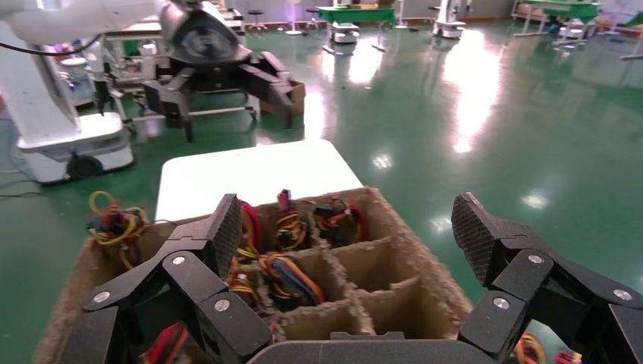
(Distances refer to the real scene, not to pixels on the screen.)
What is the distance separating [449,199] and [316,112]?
1.645 meters

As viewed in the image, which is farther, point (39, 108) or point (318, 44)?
point (318, 44)

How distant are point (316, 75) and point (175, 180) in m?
3.584

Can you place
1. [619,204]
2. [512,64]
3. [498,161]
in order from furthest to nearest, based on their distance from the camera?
[512,64]
[498,161]
[619,204]

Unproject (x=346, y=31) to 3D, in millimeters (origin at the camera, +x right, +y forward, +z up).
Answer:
(400, 5917, 2772)

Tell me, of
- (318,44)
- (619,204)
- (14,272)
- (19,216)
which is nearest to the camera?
(14,272)

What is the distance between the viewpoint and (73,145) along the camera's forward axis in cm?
206.0

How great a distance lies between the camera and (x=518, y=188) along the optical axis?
2284mm

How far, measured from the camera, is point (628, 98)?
3826 millimetres

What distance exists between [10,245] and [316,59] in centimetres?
417.5

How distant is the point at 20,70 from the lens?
70.30 inches

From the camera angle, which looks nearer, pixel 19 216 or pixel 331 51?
pixel 19 216

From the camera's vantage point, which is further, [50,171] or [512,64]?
[512,64]

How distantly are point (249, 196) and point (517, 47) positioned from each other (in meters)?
6.606

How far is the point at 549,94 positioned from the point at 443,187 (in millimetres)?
2709

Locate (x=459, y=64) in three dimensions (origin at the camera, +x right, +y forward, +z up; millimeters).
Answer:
(2004, 4848, 1783)

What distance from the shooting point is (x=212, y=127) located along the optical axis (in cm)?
294.0

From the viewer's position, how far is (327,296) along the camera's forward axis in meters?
0.431

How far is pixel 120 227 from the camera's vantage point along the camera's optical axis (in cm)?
39.9

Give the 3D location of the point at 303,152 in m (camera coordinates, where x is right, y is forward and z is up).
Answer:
(-0.070, 1.155, 0.115)

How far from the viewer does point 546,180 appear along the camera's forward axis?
2.377 metres

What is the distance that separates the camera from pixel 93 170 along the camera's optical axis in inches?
85.27

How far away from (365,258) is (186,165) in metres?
0.811
